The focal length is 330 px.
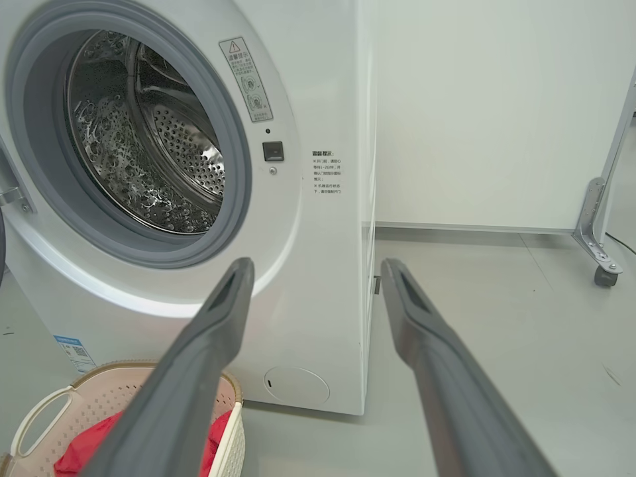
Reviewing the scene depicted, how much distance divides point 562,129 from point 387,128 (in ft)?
1.35

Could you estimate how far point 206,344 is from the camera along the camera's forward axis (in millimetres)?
72

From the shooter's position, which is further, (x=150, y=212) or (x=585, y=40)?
(x=585, y=40)

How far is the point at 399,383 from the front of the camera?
59.4cm

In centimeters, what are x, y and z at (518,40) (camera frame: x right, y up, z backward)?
(43.8, 43.3, -74.1)

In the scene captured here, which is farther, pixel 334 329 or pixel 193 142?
pixel 193 142

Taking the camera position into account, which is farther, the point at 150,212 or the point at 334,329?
the point at 150,212

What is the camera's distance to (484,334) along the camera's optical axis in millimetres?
686

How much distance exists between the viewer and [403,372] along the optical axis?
2.018ft

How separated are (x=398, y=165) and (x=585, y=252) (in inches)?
23.46

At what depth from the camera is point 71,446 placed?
1.363 ft

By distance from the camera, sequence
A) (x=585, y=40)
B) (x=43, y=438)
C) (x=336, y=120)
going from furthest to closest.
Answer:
(x=585, y=40)
(x=43, y=438)
(x=336, y=120)

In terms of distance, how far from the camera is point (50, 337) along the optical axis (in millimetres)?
750

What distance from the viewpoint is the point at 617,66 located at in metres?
0.73

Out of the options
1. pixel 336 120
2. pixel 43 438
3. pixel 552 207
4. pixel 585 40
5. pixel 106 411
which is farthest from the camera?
pixel 552 207

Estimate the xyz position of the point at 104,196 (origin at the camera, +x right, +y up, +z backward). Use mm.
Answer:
(-345, 68, -510)

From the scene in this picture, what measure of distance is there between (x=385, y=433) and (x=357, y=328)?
0.23 meters

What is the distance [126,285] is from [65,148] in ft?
0.72

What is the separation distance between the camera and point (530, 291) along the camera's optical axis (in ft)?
2.63

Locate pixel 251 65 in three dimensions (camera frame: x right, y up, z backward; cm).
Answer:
(-6.4, 16.6, -31.9)

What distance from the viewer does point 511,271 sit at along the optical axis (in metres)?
0.88

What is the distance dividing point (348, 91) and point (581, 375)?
0.66m

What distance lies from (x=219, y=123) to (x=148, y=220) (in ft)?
0.91
